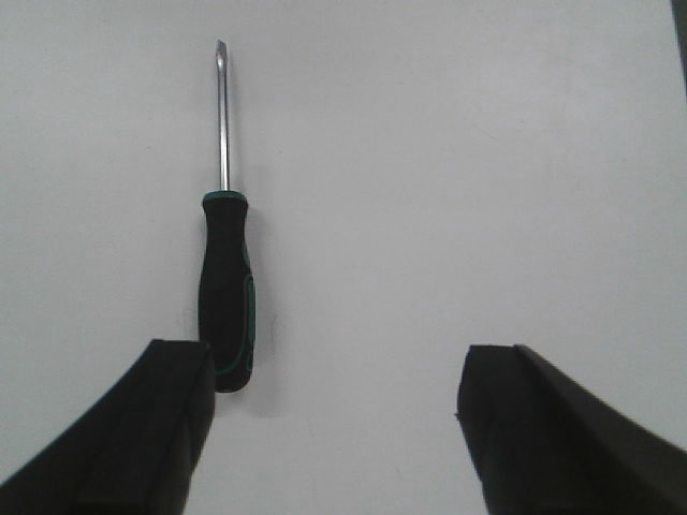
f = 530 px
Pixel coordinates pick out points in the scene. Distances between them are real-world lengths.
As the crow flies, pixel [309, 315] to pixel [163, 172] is 13 cm.
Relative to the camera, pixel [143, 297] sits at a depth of 32 cm.
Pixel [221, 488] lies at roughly 29 cm from the camera.
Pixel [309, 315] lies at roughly 31 cm from the camera.
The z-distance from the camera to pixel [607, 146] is 32 cm.
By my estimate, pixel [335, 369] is 30 cm from the camera.
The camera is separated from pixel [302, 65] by 34 cm.
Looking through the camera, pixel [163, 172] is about 33 cm away.
